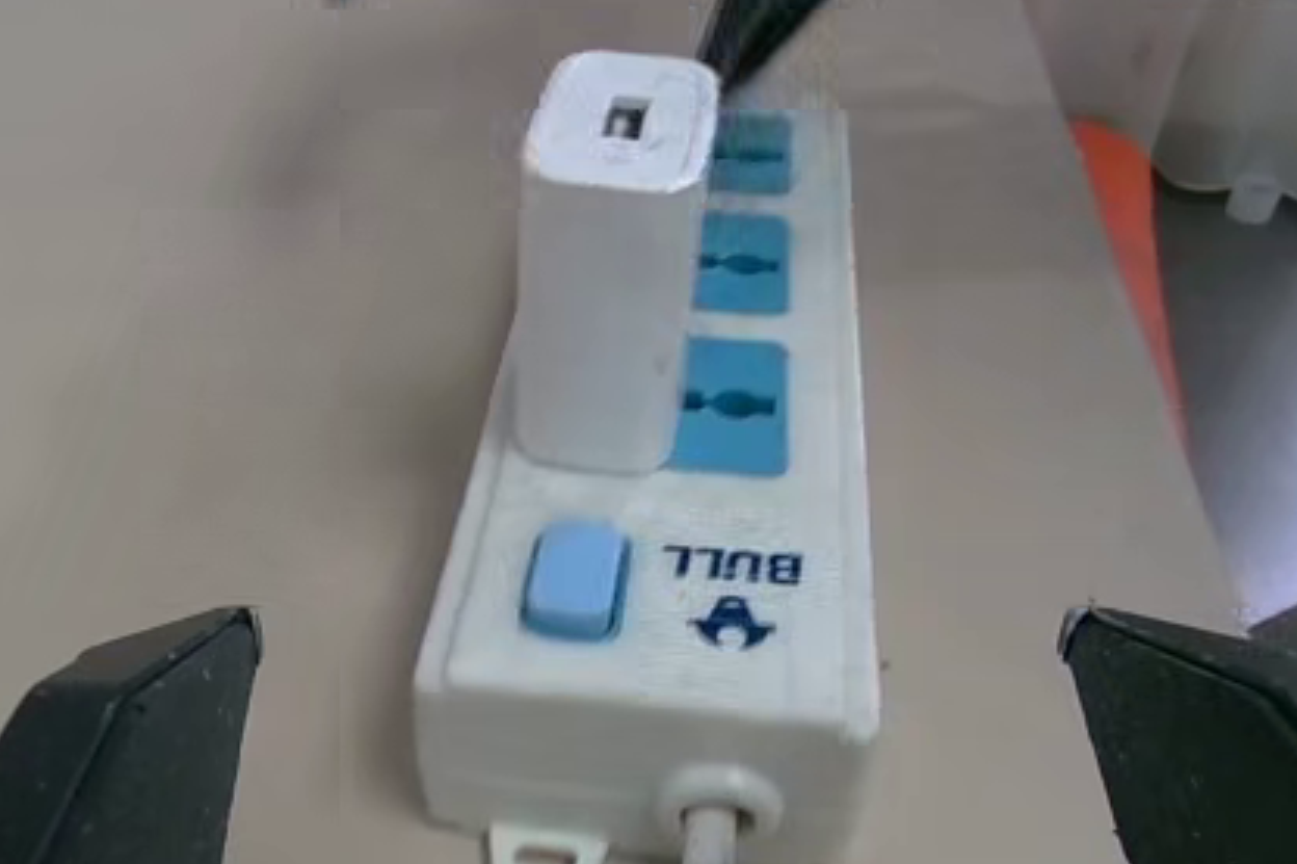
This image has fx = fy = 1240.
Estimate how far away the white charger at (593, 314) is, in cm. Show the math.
Actual size ≈ 5.7 cm
Edges: (571, 469), (630, 56)
Size in pixels = √((630 − 571)² + (469 − 56)²) = 417 px
Depth = focal length × actual size / size in pixels = 1240 × 5.7 / 417 = 16.9 cm
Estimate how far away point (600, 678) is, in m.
0.15
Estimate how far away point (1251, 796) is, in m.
0.08
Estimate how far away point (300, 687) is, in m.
0.19
